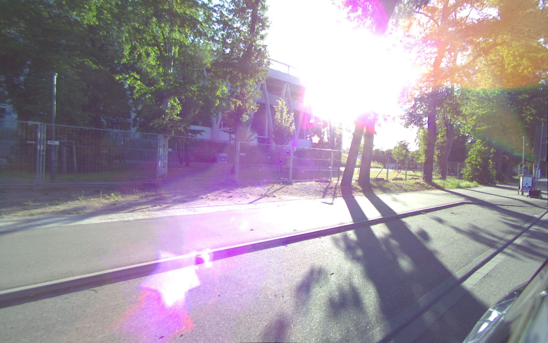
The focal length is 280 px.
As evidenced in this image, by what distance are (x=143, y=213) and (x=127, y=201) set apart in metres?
1.64

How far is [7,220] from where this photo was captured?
5.13 metres

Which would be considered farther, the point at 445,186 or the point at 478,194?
the point at 445,186

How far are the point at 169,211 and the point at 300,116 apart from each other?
7202cm

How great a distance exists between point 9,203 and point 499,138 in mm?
38539

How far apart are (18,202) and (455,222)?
430 inches

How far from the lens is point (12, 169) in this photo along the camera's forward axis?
14.4 metres

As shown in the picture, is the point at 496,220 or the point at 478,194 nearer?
the point at 496,220

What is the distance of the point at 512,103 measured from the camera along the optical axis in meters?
26.2

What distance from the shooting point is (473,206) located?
35.8ft

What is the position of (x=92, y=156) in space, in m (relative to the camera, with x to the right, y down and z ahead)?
(-12.36, -0.80, 19.64)

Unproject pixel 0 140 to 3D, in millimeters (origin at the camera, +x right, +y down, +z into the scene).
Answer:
(-31170, -3078, 32731)

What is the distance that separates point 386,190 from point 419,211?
529 cm

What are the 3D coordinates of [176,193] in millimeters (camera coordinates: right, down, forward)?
(-3073, 788, 9260)

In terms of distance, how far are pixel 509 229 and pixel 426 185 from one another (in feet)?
38.7

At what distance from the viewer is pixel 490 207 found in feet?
36.4

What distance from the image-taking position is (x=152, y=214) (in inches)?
243

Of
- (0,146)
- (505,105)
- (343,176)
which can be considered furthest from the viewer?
(0,146)

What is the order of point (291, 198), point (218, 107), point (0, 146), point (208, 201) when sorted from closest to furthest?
1. point (208, 201)
2. point (291, 198)
3. point (218, 107)
4. point (0, 146)

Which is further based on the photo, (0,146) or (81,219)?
(0,146)

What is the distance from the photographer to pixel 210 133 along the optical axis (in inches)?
2372

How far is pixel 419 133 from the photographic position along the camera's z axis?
69.2 ft

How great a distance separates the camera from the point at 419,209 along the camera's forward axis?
9032 millimetres
